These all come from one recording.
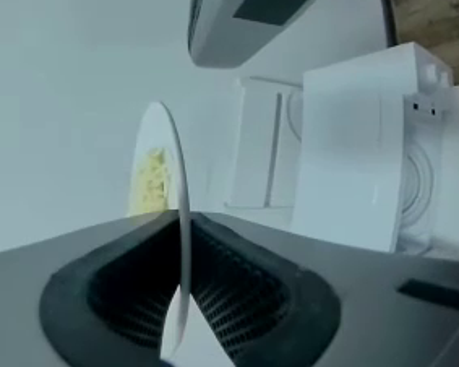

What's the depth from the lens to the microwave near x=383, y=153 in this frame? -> 18.7 in
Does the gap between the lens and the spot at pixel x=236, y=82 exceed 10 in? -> yes
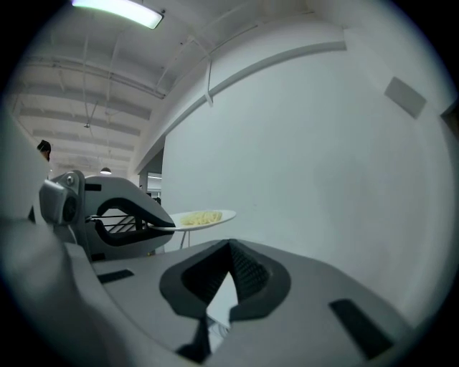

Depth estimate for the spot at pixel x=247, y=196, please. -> 24.0 in
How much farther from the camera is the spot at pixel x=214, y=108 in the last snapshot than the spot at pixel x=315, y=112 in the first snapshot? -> 8.1 in
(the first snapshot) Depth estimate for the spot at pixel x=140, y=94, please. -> 20.7 in
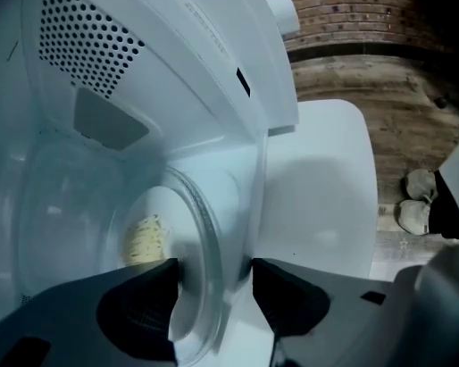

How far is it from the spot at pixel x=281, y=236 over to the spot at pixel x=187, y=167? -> 4.3 in
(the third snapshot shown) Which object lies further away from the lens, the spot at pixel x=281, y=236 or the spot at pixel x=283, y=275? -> the spot at pixel x=281, y=236
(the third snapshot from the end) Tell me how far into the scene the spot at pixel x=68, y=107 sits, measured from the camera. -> 18.3 in
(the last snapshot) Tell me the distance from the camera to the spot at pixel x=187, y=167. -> 4.7 in
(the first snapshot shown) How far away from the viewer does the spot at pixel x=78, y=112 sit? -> 18.8 in
